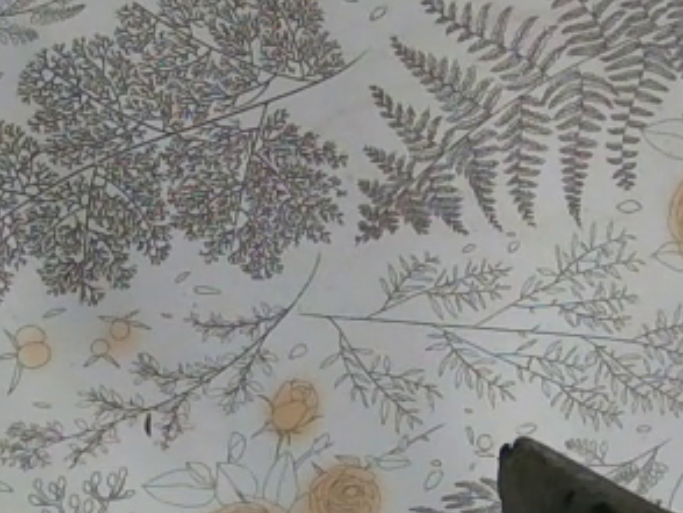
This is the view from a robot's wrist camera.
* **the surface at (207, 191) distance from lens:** 31 centimeters.
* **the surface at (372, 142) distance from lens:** 32 centimeters.
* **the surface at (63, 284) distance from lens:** 30 centimeters.
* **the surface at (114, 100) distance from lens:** 30 centimeters.
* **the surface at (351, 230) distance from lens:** 32 centimeters.
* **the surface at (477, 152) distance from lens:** 33 centimeters.
